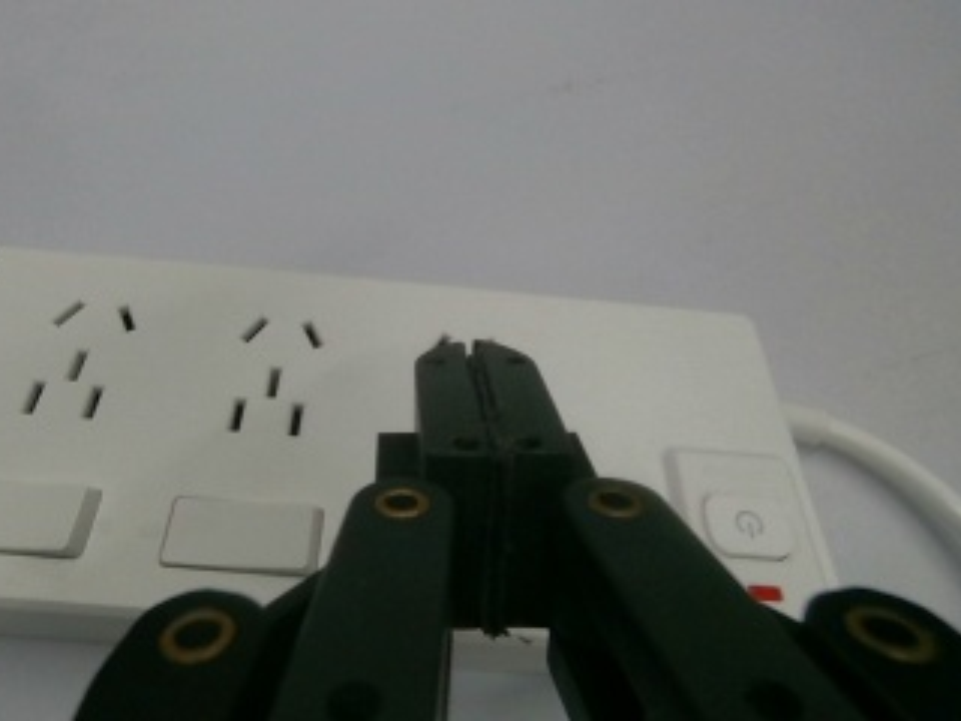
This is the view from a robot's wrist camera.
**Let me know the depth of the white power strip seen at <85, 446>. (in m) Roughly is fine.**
0.13 m.

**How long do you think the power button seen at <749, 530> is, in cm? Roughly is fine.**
2 cm.

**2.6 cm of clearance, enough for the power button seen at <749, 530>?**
Yes.

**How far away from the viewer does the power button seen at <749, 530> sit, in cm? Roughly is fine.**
13 cm.

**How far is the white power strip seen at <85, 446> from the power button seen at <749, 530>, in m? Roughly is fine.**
0.14 m.

